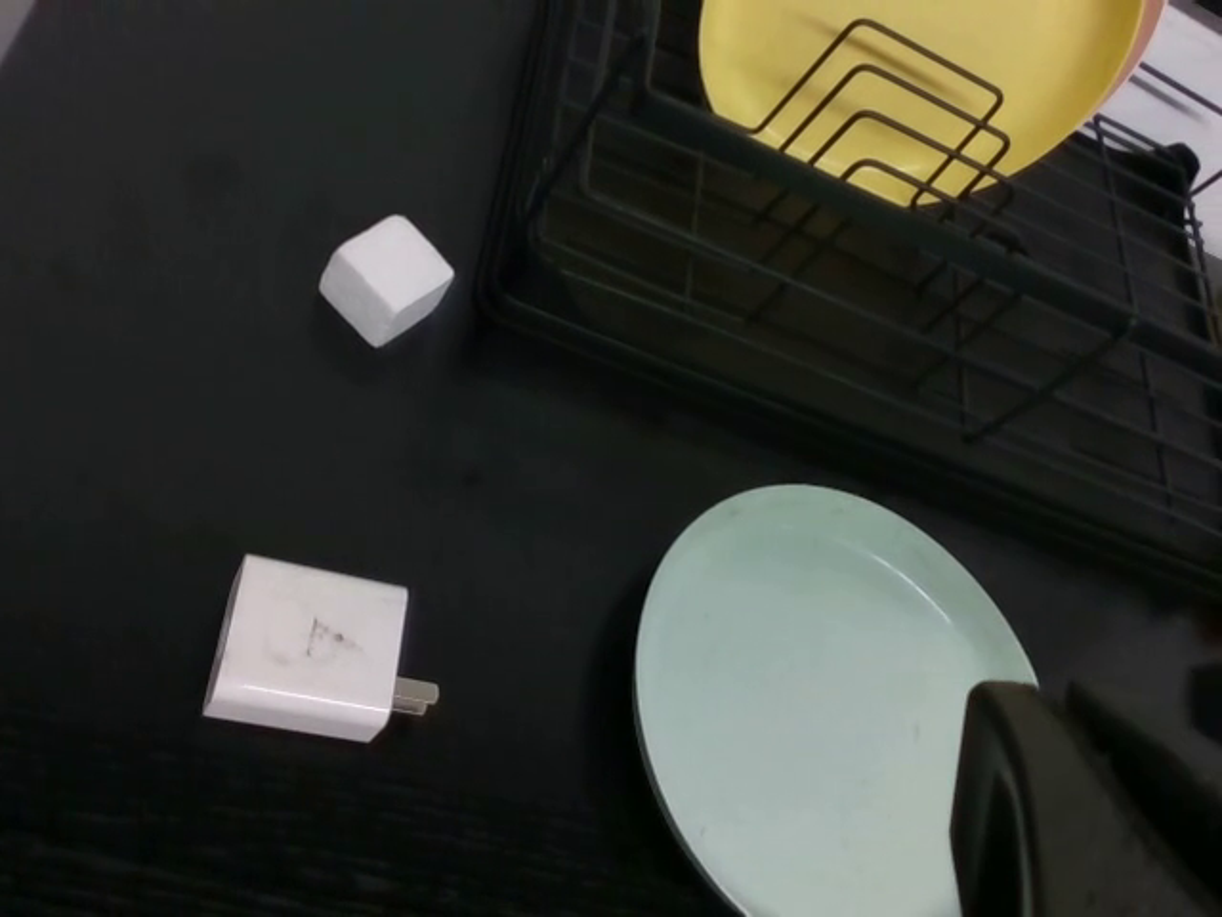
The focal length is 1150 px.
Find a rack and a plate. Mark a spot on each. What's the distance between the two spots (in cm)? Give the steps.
Rack: pixel (999, 348), depth ≈ 61.4 cm
Plate: pixel (1054, 58), depth ≈ 53.7 cm
Gap in the image plane ≈ 12.6 cm
Depth gap = 61.4 - 53.7 = 7.7 cm
Distance = √(gap in the image plane² + depth gap²) = √(12.6² + 7.7²) = 14.8 cm
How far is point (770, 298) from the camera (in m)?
0.521
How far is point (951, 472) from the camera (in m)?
0.549
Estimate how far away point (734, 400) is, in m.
0.523
